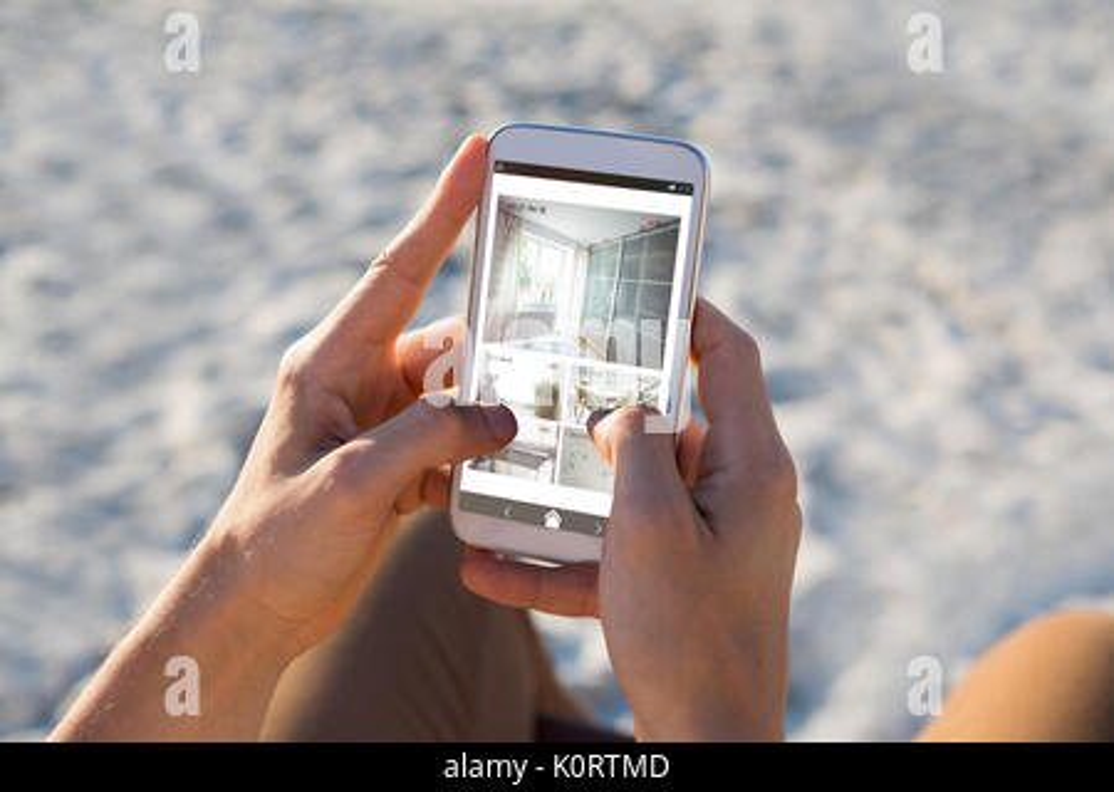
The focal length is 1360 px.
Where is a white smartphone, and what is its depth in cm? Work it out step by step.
Location: (575, 322)
Opposite edges: (526, 555), (615, 134)
Size in pixels = √((615 − 526)² + (555 − 134)²) = 430 px
Physical size ≈ 13.5 cm
Distance = focal length × physical size / size in pixels = 1360 × 13.5 / 430 = 42.7 cm
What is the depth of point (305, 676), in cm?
43.1
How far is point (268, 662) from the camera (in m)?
0.396
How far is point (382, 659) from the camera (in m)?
0.441
